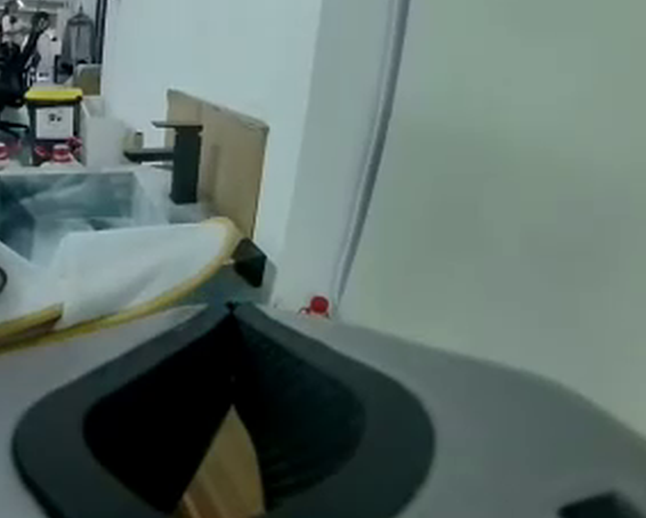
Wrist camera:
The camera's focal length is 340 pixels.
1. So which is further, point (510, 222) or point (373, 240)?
Point (373, 240) lies farther out.
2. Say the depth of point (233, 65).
Looks like 62.6cm.
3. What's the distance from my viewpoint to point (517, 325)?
About 53.2cm.
